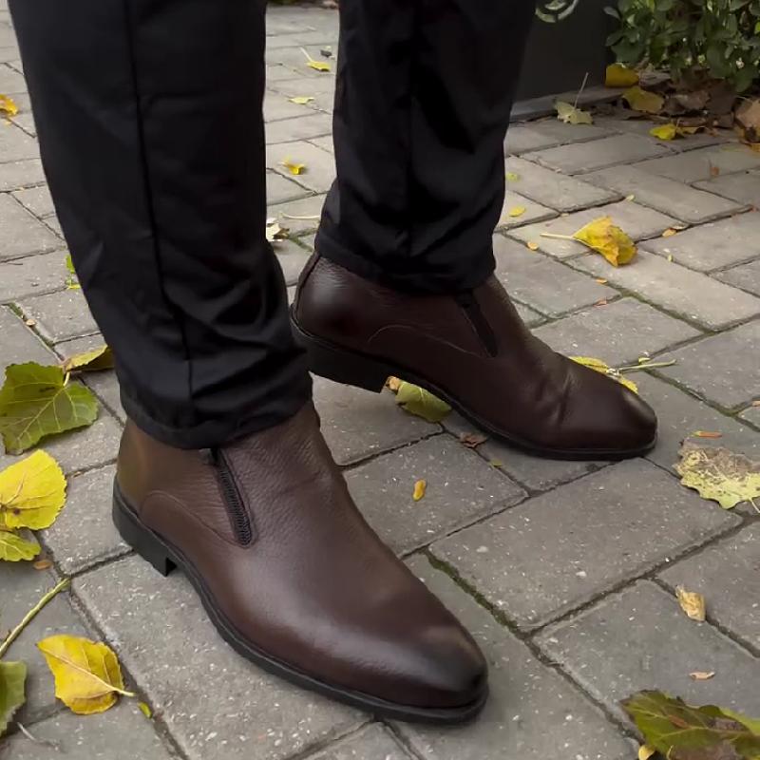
please estimate depth for the brown leather boot seen at (296, 571)
=> 89.2 cm
please estimate depth for the yellow fallen leaf seen at (84, 674)
=> 88.6 cm
please estimate depth for the side zipper seen at (230, 495)
=> 91.5 cm
please estimate depth for the black rubber sole seen at (256, 655)
=> 89.5 cm
please estimate depth for the paving stone seen at (580, 540)
=> 102.2 cm
please estimate depth for the boot heel seen at (342, 364)
=> 113.5 cm
In three-dimensional space, how far apart are the black rubber sole seen at (256, 655) and the brown leather boot seen at (296, 571)?
=> 5.6 cm
